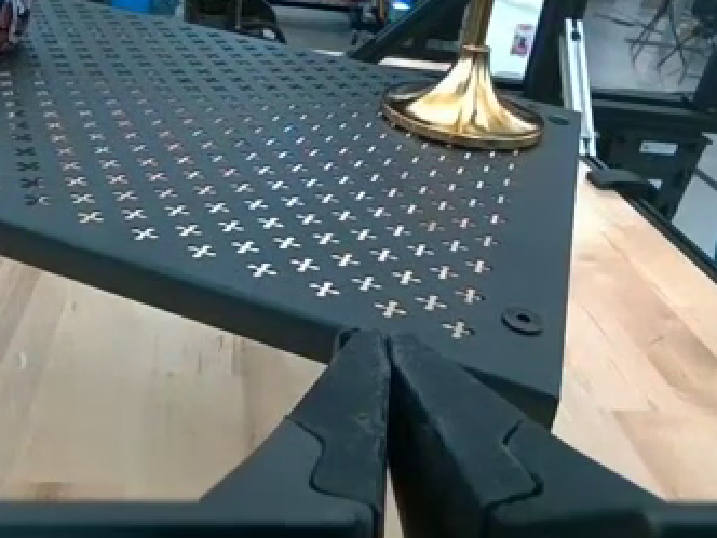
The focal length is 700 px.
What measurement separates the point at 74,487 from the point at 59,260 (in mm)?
140

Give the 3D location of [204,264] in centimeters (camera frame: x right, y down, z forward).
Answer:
(-3.7, -0.1, 16.5)

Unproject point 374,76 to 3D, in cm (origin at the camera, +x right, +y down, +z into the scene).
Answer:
(0.7, -9.0, 32.4)

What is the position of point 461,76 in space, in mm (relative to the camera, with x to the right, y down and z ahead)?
(39, -74, 270)

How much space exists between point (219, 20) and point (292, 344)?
58.9 cm

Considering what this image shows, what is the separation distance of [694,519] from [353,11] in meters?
4.427

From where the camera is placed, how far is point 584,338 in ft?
1.375

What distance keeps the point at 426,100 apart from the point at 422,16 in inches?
21.60

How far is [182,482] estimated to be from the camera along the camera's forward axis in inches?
11.07

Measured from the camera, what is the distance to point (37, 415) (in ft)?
0.977

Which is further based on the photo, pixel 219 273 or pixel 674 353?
pixel 674 353

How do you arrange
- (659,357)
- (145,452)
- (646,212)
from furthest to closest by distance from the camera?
(646,212) > (659,357) > (145,452)

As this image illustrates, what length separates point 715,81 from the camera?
2.765 ft

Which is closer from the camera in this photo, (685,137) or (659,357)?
(659,357)

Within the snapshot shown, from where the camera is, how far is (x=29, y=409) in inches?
11.79

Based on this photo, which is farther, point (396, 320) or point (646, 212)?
point (646, 212)

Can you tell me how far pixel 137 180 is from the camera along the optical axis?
0.198 meters

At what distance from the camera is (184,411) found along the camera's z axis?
1.035ft

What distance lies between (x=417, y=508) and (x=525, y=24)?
77.1 cm

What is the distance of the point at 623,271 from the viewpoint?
1.646ft

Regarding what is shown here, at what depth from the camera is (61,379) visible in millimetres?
318

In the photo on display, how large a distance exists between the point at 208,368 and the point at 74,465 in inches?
3.22

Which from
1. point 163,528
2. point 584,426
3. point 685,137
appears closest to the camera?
point 163,528
